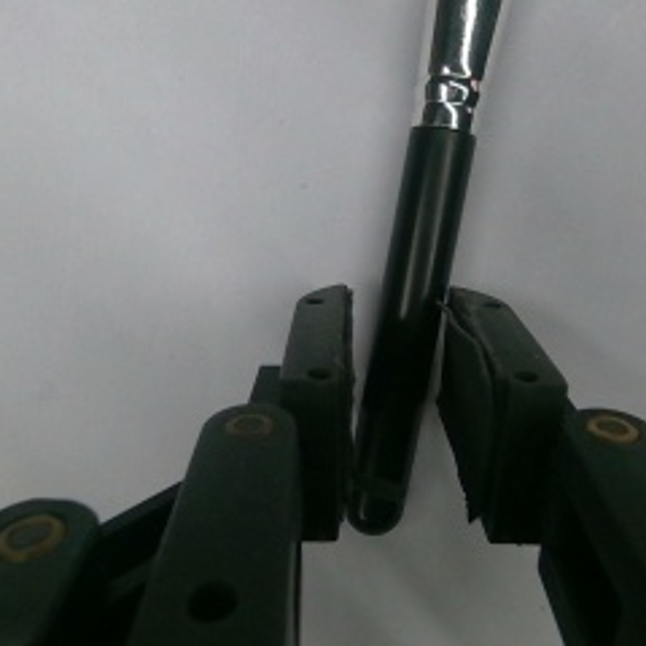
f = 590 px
- length (the glossy black handle): 2.5 inches.
- range to the glossy black handle: 3.4 inches.
